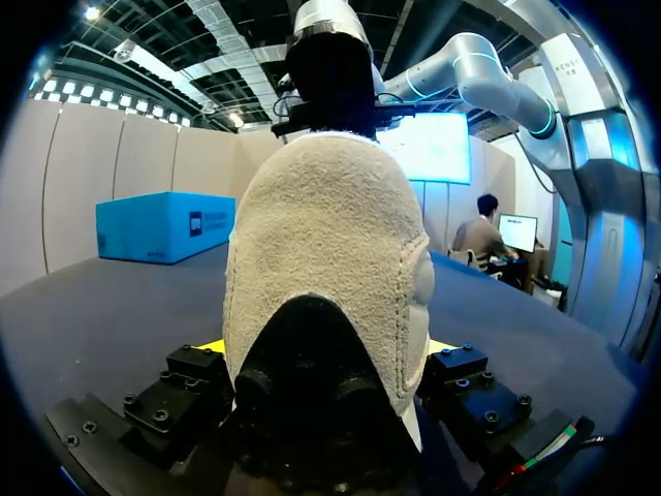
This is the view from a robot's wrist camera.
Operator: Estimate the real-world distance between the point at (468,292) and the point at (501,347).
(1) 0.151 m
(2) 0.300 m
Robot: 1
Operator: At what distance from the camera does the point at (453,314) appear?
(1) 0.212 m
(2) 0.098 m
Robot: 1
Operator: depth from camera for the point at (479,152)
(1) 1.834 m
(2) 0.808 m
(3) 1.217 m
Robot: 1
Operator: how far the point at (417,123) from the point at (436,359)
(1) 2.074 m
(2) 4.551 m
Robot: 1
